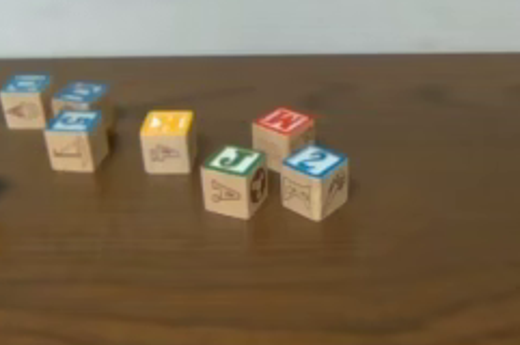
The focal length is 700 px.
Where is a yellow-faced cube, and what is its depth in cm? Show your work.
Pixel: (167, 130)
Edges: (168, 111), (168, 173)
Span in the image = 173 - 111 = 62 px
True span ≈ 4.1 cm
Depth = focal length × true span / span in the image = 700 × 4.1 / 62 = 46.3 cm
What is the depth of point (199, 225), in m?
0.41
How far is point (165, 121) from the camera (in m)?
0.45
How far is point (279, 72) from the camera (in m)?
0.59
